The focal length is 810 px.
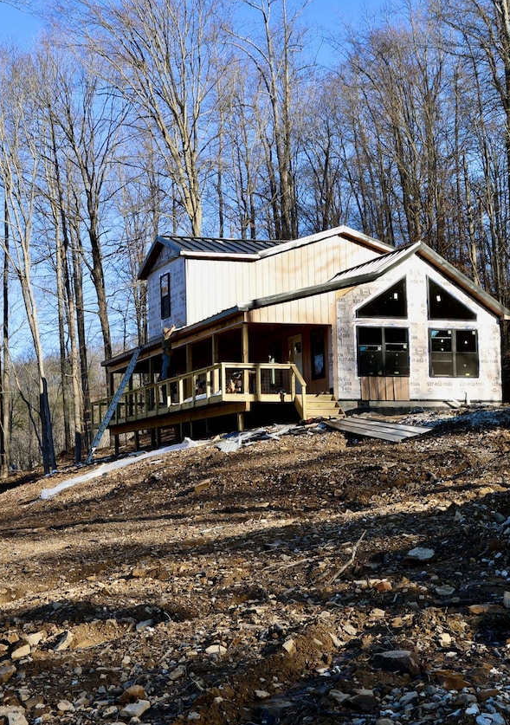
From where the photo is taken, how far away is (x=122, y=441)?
123 ft

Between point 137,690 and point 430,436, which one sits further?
point 430,436

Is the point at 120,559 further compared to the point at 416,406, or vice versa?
the point at 416,406

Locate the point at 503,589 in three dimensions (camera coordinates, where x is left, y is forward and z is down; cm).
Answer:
(-178, 575, 162)

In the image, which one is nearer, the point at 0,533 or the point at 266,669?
the point at 266,669

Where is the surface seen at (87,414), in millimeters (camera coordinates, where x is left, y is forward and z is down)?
(8103, 38913, 2506)

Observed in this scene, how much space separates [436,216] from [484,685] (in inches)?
1206

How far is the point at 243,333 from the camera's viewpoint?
2127 cm

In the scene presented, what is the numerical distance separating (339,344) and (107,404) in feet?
34.1

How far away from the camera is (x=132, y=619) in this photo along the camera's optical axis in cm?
627

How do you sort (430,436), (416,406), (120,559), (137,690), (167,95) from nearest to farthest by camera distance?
(137,690) → (120,559) → (430,436) → (416,406) → (167,95)

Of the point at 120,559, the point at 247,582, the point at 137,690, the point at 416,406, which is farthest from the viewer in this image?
the point at 416,406

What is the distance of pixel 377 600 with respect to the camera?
591 cm

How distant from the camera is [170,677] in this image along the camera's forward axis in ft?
16.1

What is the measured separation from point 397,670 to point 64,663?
7.46 feet

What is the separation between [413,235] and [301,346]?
39.6ft

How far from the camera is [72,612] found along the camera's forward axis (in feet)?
21.5

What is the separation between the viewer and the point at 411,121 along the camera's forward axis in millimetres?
33718

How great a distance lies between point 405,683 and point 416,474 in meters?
8.04

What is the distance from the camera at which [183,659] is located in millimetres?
5186

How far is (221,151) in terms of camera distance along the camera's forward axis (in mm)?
37003

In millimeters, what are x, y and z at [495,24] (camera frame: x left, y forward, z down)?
(-7106, 23698, -9968)

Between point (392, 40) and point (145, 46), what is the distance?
35.4ft
